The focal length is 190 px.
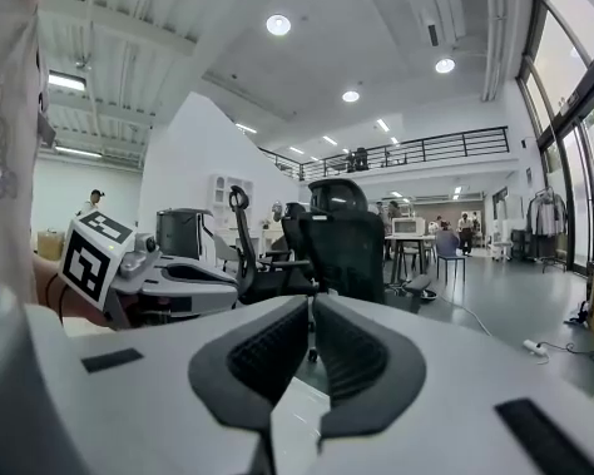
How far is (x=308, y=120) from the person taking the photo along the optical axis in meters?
5.97

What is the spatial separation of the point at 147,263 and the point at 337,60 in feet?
18.73

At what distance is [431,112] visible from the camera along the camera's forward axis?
3.88 m

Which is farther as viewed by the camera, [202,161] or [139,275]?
[202,161]

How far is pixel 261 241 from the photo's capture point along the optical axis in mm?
4653

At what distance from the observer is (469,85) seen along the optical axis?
9.112ft

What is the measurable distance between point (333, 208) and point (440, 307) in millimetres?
1894

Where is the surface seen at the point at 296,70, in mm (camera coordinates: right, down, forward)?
(-93, -4469, 3945)

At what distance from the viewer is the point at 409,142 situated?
4464 mm

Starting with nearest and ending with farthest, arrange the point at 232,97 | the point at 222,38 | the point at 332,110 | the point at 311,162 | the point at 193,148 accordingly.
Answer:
the point at 222,38 → the point at 193,148 → the point at 232,97 → the point at 332,110 → the point at 311,162

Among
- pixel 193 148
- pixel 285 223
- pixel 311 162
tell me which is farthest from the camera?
pixel 311 162

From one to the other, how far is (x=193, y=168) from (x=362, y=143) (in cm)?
538.6

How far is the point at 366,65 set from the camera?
3.52m

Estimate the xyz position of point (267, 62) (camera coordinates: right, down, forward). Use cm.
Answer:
(-87.1, -451.3, 367.4)

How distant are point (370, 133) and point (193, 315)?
679.5cm

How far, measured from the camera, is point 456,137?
3587 millimetres

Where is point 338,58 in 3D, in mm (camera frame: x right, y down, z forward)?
(1004, -4469, 3415)

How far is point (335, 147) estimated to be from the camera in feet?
20.90

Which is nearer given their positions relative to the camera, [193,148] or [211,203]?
[193,148]

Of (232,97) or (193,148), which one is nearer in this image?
(193,148)

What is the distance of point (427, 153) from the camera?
4225mm

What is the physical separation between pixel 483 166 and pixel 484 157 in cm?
23.0

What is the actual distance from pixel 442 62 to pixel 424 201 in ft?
12.67
